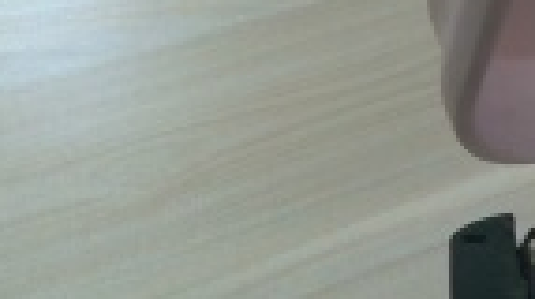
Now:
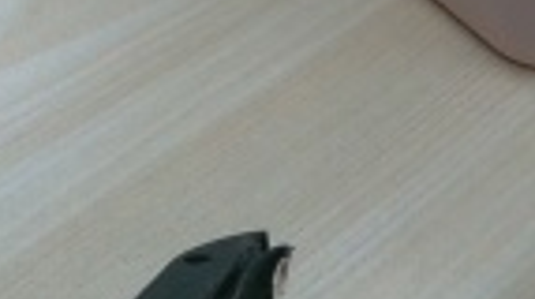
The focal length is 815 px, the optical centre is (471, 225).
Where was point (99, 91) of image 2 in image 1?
out of view
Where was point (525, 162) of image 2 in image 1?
out of view
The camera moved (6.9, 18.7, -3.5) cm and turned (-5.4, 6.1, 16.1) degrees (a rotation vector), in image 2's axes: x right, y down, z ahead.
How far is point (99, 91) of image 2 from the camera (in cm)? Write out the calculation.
Same point in image 1: out of view, so can't triangulate
Depth by eye ≈ 20.0 cm
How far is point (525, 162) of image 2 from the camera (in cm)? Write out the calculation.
Same point in image 1: out of view, so can't triangulate
Depth by eye ≈ 19.7 cm
